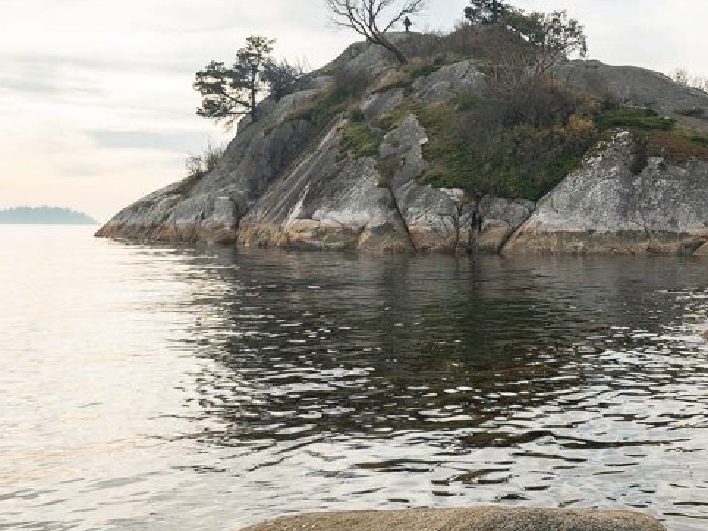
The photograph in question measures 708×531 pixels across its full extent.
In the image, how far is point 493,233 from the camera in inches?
2433

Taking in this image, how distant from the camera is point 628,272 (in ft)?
134

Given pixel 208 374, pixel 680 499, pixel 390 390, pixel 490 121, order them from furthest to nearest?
pixel 490 121
pixel 208 374
pixel 390 390
pixel 680 499

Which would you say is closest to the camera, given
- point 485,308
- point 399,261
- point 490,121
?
point 485,308

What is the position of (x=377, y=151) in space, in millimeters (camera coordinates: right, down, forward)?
(2230, -9361, 73994)

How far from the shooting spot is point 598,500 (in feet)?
29.0

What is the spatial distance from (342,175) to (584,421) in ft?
202

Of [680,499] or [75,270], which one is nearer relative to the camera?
[680,499]

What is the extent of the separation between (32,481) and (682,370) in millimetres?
10579

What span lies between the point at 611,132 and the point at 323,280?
109ft

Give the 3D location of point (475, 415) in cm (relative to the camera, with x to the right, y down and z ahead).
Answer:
(183, 224, 1311)

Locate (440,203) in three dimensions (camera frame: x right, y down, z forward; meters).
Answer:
(6.42, -4.53, 64.36)

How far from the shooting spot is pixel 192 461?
38.8 feet

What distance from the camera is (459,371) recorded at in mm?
16581

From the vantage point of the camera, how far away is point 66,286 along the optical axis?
43.2 meters

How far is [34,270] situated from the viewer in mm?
58927

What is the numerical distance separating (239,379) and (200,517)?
7.68 meters

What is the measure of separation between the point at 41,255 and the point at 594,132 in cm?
4790

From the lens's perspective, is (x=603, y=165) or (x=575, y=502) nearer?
(x=575, y=502)

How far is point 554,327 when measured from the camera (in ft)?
71.8

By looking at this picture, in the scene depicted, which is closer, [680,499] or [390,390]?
[680,499]

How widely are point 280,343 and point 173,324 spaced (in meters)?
5.67

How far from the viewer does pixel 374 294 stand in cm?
3265
